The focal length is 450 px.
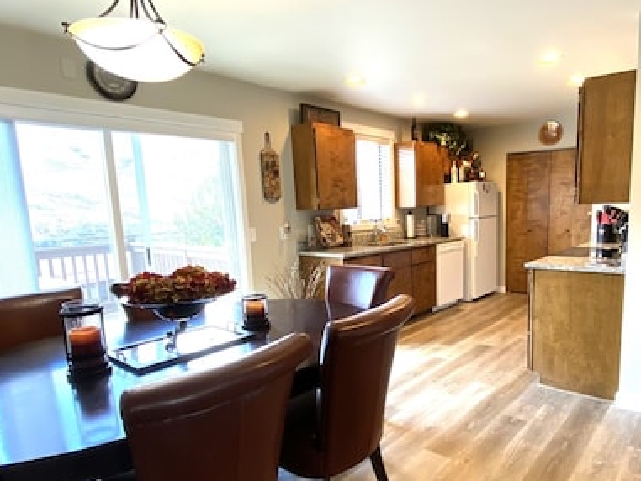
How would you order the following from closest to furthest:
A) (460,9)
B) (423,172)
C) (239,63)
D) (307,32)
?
(460,9)
(307,32)
(239,63)
(423,172)

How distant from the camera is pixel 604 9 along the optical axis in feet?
7.70

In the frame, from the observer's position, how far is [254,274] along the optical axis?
13.4 ft

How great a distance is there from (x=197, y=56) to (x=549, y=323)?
2602 millimetres

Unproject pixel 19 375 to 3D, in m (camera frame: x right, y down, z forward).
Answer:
(-1.02, 0.48, 1.73)

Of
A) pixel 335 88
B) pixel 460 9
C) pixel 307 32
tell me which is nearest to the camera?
pixel 460 9

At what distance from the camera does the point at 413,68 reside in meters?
3.55

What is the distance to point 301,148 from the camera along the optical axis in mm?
4348

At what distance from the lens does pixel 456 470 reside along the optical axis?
2.08 meters

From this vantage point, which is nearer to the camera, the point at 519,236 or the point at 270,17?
the point at 270,17

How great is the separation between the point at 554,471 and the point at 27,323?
8.50 ft

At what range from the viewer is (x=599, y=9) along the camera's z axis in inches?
92.5

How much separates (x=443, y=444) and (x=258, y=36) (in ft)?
8.81

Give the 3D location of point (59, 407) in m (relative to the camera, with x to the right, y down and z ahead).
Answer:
(-0.74, 0.50, 1.42)

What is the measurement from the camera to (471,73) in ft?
11.9

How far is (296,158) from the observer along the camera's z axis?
4418mm

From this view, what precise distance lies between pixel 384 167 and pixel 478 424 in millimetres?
3611

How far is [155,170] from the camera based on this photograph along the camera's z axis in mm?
3659

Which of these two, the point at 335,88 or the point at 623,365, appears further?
the point at 335,88

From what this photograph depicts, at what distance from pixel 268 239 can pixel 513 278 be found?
366 cm

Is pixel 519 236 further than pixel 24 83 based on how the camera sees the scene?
Yes

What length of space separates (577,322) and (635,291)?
1.44 feet

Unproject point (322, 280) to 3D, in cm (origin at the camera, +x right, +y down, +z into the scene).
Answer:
(6, 39, 424)
